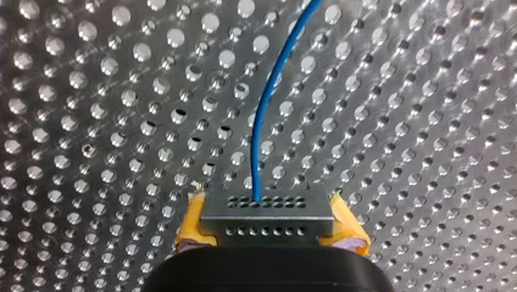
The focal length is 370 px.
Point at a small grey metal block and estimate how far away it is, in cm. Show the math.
Position in the image: (289, 219)
Edge pixels: (201, 217), (332, 217)
Size in pixels = 332 - 201 = 131 px
Real size ≈ 4.0 cm
Depth = focal length · real size / size in pixels = 370 · 4.0 / 131 = 11.3 cm
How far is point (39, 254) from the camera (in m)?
0.26
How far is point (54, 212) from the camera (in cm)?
24.5
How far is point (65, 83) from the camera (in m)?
0.20
